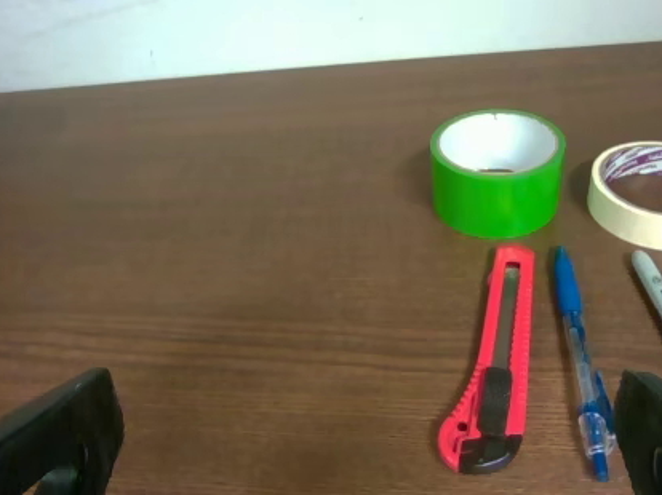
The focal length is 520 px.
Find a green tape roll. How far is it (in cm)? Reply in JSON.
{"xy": [498, 146], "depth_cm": 39.7}
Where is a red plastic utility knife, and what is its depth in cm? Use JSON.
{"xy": [483, 425], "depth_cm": 24.0}
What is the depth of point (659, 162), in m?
0.38
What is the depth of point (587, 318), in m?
0.29
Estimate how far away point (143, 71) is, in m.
0.65
